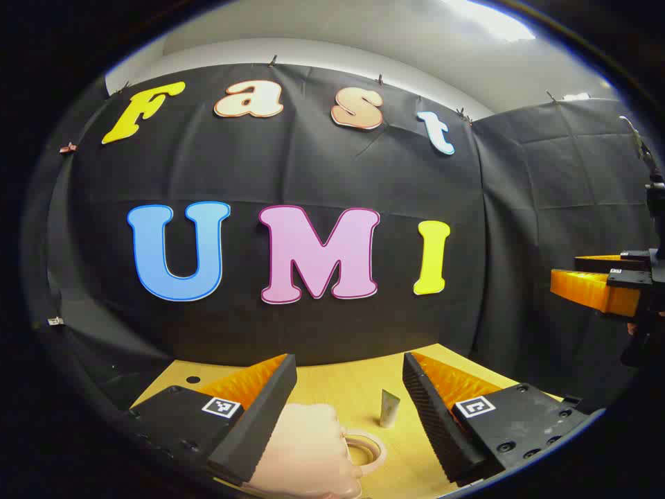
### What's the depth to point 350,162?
Around 69.7 centimetres.

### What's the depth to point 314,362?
Around 69.1 centimetres.

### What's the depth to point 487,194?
Around 89.2 centimetres.

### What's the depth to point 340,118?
Around 69.2 centimetres.

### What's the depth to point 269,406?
Around 7.9 centimetres.

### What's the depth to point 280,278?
Around 64.3 centimetres.

